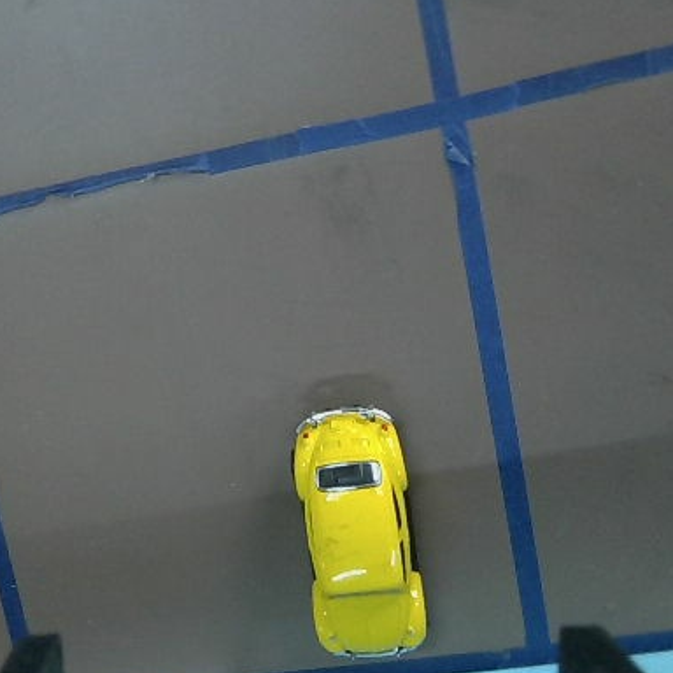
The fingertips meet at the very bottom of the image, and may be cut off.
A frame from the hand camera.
distance from fingertips to the car at (349, 463) ... 0.171 m.
